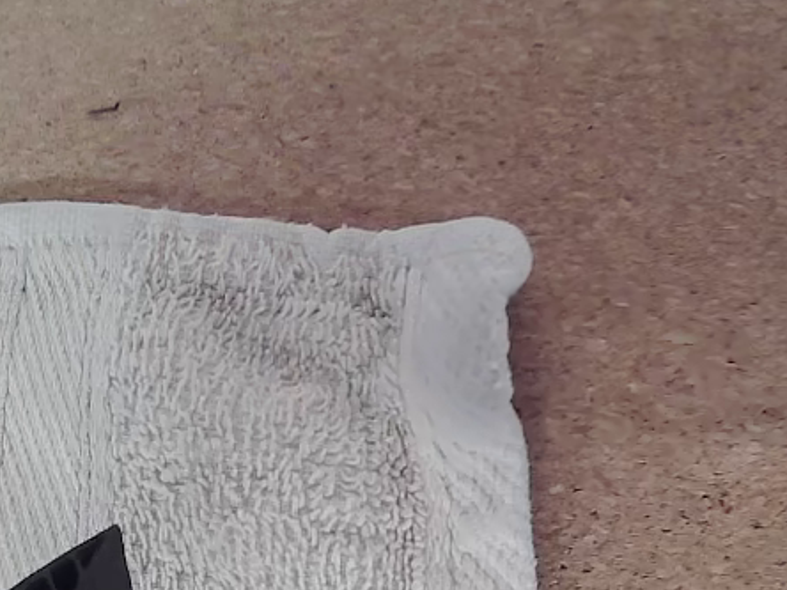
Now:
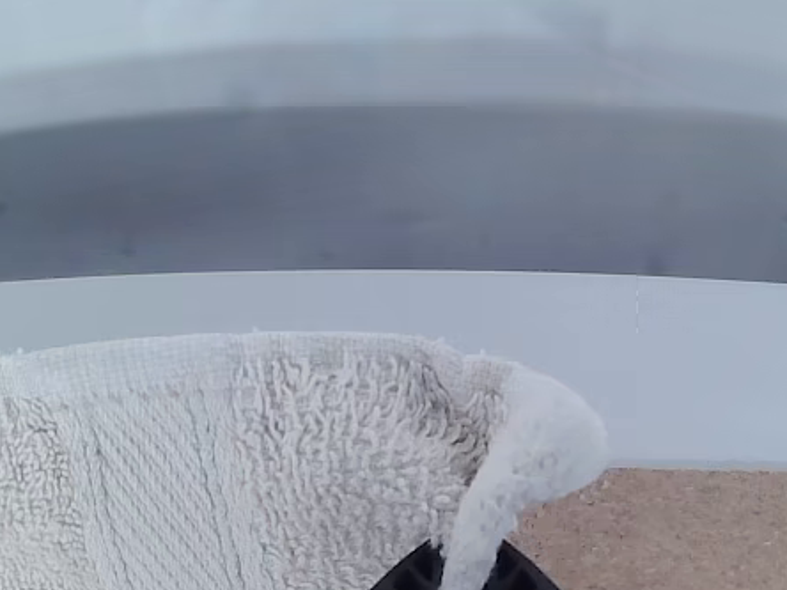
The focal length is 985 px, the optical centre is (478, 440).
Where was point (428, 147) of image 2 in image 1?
out of view
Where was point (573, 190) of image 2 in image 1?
out of view
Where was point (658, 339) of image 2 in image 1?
out of view
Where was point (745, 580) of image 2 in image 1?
out of view
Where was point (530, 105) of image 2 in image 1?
out of view
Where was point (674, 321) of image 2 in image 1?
out of view
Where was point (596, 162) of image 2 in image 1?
out of view
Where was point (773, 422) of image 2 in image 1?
out of view
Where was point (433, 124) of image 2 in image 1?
out of view
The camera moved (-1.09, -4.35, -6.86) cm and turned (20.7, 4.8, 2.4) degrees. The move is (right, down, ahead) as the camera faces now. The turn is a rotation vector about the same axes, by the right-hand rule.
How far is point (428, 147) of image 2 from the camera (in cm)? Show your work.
In image 1: out of view, so can't triangulate
Depth by eye ≈ 52.7 cm
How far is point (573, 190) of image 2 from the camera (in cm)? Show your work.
In image 1: out of view, so can't triangulate
Depth by eye ≈ 56.8 cm
